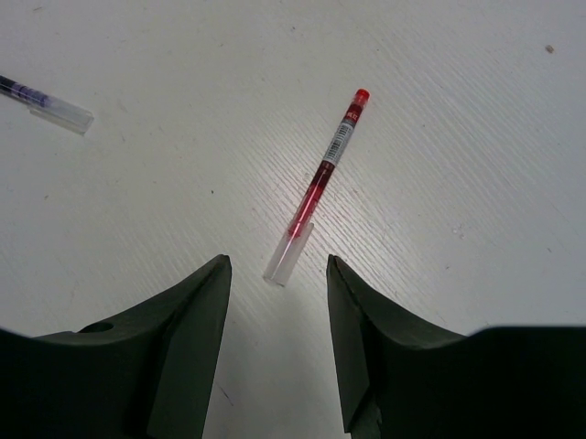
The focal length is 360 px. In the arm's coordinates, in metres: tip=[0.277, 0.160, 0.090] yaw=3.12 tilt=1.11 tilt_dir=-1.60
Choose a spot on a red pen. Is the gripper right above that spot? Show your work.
Red pen: at (287, 251)
Going straight down, the gripper lands at: (280, 279)
Error right in the picture ≈ 0.005 m
Error up in the picture ≈ 0.017 m
Picture right, in the arm's axes = (cos(yaw), sin(yaw)) = (cos(3.12), sin(3.12)) = (-1.000, 0.022)
Picture up, in the arm's axes = (-sin(yaw), cos(yaw)) = (-0.022, -1.000)
Move = error right × picture right + error up × picture up = 0.005 × (-1.000, 0.022) + 0.017 × (-0.022, -1.000) = (-0.005, -0.017) m
Target = tip + move = (0.277, 0.160) + (-0.005, -0.017) = (0.272, 0.143) m
Distance to move = √((-0.005)² + (-0.017)²) = 0.018 m
Lined up (within 0.02 m)? 0.018 < 0.02, so yes
